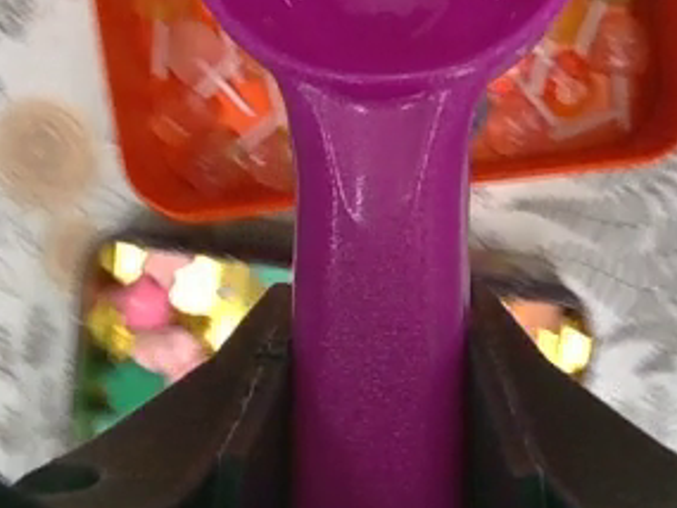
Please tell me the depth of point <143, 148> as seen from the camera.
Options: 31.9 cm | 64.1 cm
31.9 cm
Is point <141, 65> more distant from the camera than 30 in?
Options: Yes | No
No
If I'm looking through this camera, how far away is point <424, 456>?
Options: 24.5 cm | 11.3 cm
11.3 cm
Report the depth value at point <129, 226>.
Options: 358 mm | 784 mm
358 mm
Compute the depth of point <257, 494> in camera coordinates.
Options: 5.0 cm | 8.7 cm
8.7 cm
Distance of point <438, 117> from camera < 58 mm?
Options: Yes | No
No
